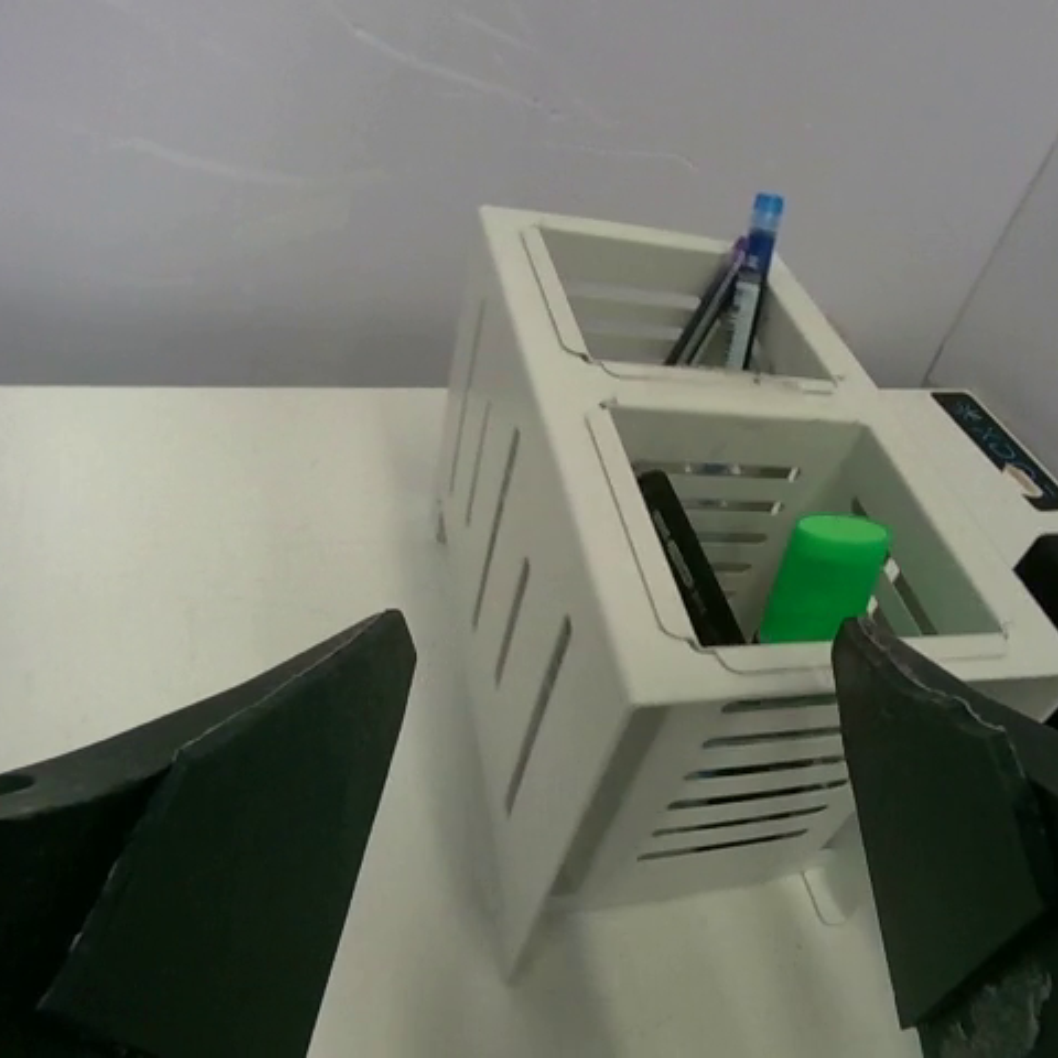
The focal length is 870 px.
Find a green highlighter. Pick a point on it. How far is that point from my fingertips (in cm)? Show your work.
Where the fingertips would meet: pixel (618, 638), depth ≈ 14.9 cm
Green highlighter: pixel (821, 580), depth ≈ 20.5 cm
Forward = object depth − fingertip depth = 20.5 − 14.9 = 5.6 cm
Right of the fingertips ≈ 4.6 cm
Down from the fingertips ≈ -0.7 cm
Distance = √(forward² + right² + down²) = √(5.6² + 4.6² + (-0.7)²) = 7.3 cm
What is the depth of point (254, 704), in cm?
10.1
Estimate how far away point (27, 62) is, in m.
0.30
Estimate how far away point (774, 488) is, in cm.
24.5
